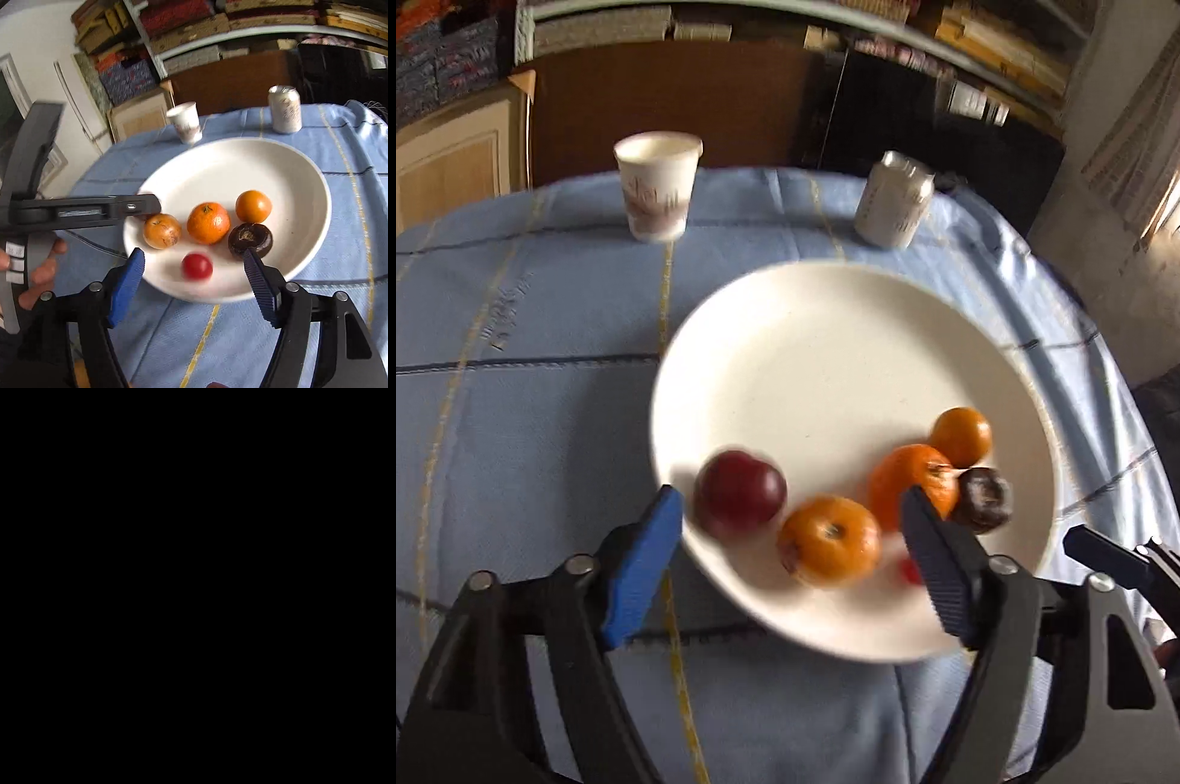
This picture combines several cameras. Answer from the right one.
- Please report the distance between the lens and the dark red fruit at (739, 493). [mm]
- Maybe 146 mm.
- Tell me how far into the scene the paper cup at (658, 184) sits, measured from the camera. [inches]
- 9.7 in from the camera.
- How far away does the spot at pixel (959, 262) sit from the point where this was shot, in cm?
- Somewhere near 38.6 cm.
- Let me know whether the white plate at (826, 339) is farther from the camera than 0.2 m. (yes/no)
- yes
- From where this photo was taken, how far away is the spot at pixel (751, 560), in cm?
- The camera is 15.2 cm from the spot at pixel (751, 560).
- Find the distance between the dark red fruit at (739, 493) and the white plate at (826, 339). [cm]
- Just about 14.3 cm.
